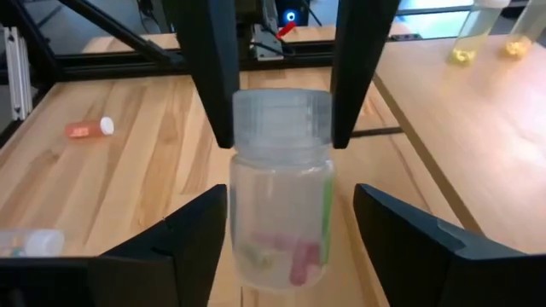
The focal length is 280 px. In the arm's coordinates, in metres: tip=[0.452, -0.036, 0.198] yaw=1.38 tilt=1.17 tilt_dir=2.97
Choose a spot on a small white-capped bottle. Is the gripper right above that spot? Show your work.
Small white-capped bottle: at (281, 170)
Spot straight below the gripper: (298, 197)
Offset right in the picture ≈ -0.007 m
Offset up in the picture ≈ -0.016 m (measured in the arm's xy plane; from this camera angle, the point appears above the landing spot)
Picture right, in the arm's axes = (cos(yaw), sin(yaw)) = (cos(1.38), sin(1.38)) = (0.190, 0.982)
Picture up, in the arm's axes = (-sin(yaw), cos(yaw)) = (-0.982, 0.190)
Move = offset right × picture right + offset up × picture up = -0.007 × (0.190, 0.982) + (-0.016) × (-0.982, 0.190) = (0.014, -0.010) m
New position = tip + move = (0.452, -0.036) + (0.014, -0.010) = (0.466, -0.046) m
Length of the move = √(0.014² + (-0.010)²) = 0.017 m
Lined up (within 0.02 m)? 0.017 < 0.02, so yes
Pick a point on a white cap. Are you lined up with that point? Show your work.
White cap: at (44, 243)
Spot straight below the gripper: (298, 197)
Offset right in the picture ≈ -0.252 m
Offset up in the picture ≈ 0.071 m (measured in the arm's xy plane; from this camera angle, the point appears below the landing spot)
Picture right, in the arm's axes = (cos(yaw), sin(yaw)) = (cos(1.38), sin(1.38)) = (0.190, 0.982)
Picture up, in the arm's axes = (-sin(yaw), cos(yaw)) = (-0.982, 0.190)
Move = offset right × picture right + offset up × picture up = -0.252 × (0.190, 0.982) + 0.071 × (-0.982, 0.190) = (-0.118, -0.234) m
New position = tip + move = (0.452, -0.036) + (-0.118, -0.234) = (0.334, -0.270) m
Length of the move = √((-0.118)² + (-0.234)²) = 0.262 m
Lined up (within 0.02 m)? 0.262 ≥ 0.02, so no
